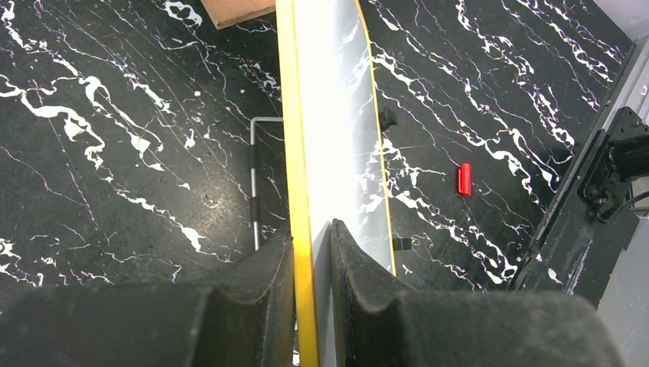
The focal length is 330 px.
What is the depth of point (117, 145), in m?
0.330
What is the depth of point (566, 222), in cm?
47.5
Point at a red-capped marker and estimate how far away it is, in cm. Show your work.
Position in the image: (465, 168)
Opposite edges: (464, 163), (464, 195)
Size in the image = 195 - 163 = 32 px
Physical size ≈ 4.2 cm
Depth = focal length × physical size / size in the image = 330 × 4.2 / 32 = 43.3 cm
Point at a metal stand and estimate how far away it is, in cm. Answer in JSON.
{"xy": [256, 120], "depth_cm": 37.3}
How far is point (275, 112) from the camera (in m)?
0.381
